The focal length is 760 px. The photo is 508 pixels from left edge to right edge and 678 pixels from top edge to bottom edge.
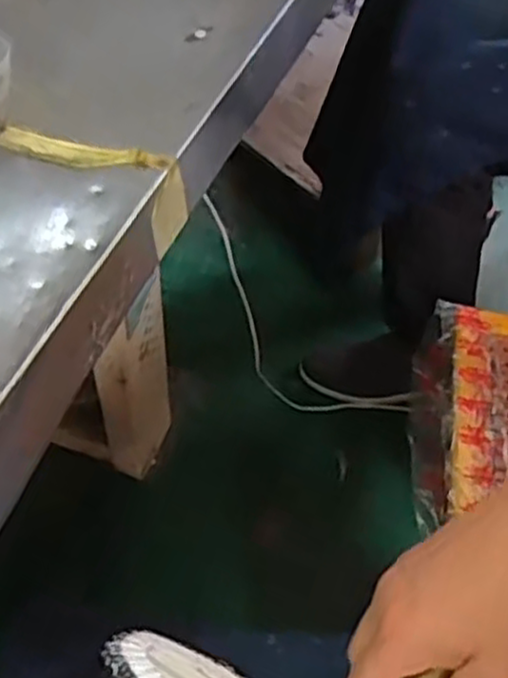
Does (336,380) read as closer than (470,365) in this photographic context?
No

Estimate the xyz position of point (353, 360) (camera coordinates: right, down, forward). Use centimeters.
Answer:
(14.9, 3.2, 112.4)

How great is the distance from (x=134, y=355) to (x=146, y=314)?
0.162 ft

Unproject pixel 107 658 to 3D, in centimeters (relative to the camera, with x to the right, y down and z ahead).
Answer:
(-7.4, 16.2, 39.8)

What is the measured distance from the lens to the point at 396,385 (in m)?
1.107

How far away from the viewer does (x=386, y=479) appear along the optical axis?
1.080 meters

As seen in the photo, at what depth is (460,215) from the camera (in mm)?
926

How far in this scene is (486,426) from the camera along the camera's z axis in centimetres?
63.1

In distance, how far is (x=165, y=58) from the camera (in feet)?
1.814

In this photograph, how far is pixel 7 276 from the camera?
16.03 inches

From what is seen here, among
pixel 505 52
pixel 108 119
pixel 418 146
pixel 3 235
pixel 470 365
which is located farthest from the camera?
pixel 418 146

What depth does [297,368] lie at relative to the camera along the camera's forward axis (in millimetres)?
1144

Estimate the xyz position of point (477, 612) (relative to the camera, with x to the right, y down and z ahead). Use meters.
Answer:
(0.103, 0.125, 0.349)

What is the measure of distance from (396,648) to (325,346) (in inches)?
31.06

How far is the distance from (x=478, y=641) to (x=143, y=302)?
1.816ft

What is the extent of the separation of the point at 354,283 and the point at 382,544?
1.452 ft

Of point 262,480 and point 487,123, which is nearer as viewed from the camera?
point 487,123

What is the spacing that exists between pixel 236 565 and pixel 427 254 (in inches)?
19.36

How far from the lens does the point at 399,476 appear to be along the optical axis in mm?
1078

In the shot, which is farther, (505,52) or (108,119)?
(505,52)

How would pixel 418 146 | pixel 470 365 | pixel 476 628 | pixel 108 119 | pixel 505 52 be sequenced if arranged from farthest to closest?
pixel 418 146
pixel 505 52
pixel 470 365
pixel 108 119
pixel 476 628

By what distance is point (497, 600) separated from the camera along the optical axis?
0.350m

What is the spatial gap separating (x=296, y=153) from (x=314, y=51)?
335 mm
